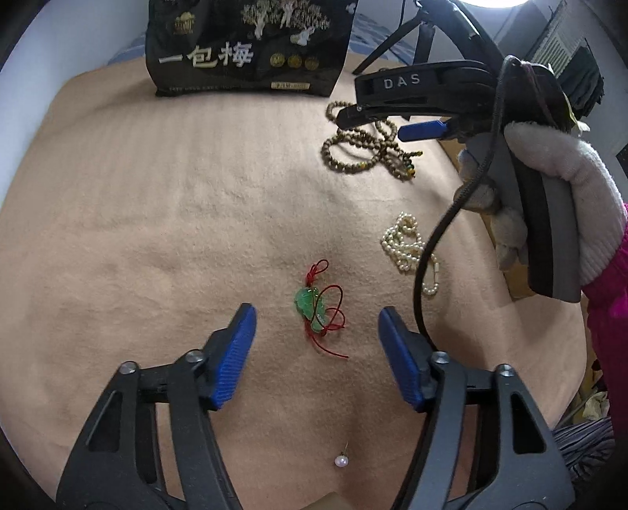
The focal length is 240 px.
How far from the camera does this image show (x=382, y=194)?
0.211 metres

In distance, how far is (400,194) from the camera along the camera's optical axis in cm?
21.7

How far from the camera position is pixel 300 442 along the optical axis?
0.380 feet

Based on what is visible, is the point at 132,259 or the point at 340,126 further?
the point at 340,126

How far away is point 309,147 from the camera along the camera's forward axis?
0.710 feet

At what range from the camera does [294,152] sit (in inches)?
8.23

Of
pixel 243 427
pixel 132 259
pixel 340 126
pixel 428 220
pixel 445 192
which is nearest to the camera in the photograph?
pixel 243 427

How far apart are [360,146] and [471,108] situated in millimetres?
142

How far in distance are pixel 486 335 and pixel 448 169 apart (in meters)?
0.200

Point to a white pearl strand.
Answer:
[408,251]

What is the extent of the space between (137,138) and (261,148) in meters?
0.137

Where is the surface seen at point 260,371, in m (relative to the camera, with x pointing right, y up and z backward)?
(-0.033, -0.075, -0.130)

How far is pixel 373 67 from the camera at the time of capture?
0.364 m

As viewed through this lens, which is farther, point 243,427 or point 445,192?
point 445,192

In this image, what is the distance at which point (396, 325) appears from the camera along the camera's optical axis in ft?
0.314

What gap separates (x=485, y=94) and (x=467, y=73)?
0.57 inches

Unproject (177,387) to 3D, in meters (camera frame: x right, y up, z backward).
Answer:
(-0.042, -0.043, -0.056)

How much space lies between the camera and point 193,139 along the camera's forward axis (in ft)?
0.629

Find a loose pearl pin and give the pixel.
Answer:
(340, 461)

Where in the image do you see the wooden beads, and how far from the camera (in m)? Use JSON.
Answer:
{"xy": [365, 149], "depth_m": 0.233}
